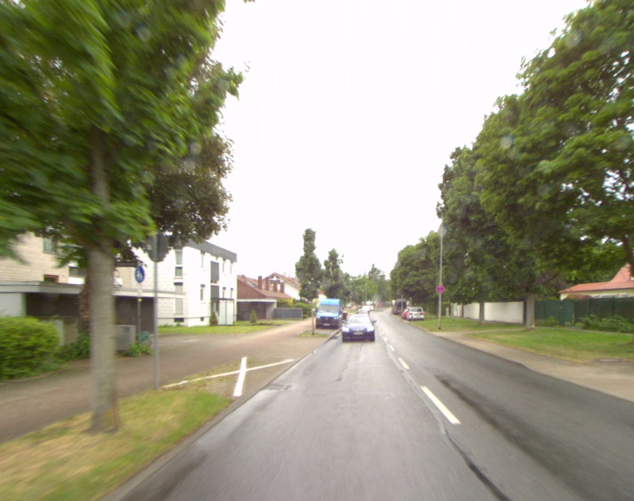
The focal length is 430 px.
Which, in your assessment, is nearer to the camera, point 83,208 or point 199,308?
point 83,208

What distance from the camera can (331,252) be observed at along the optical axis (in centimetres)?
4373

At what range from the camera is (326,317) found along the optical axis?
35.8m

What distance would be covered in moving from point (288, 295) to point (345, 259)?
32820 mm

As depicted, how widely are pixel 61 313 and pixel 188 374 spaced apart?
33.1ft

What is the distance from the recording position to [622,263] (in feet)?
46.2

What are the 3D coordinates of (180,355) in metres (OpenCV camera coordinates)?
(-5.05, 3.95, 15.91)

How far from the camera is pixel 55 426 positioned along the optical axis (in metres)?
6.10

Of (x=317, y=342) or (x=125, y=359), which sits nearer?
(x=125, y=359)

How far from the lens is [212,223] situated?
1722 centimetres

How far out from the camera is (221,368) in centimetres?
1242

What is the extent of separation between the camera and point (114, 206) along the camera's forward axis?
549cm

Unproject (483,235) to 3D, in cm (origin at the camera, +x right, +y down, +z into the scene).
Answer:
(870, -70, 2244)

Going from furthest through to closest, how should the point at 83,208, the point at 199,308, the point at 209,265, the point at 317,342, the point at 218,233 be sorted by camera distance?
the point at 209,265 → the point at 199,308 → the point at 317,342 → the point at 218,233 → the point at 83,208

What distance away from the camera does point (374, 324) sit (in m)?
26.0

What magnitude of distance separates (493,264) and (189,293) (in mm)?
22135

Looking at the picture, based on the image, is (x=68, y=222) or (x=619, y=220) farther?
(x=619, y=220)

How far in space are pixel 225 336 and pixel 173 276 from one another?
10.4m

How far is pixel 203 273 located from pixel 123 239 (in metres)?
32.5

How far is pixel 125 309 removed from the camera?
75.7 ft

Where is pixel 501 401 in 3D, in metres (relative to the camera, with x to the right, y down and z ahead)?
(3.48, 2.82, 7.58)

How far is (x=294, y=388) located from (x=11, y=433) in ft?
17.3

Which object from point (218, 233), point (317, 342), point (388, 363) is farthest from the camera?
point (317, 342)
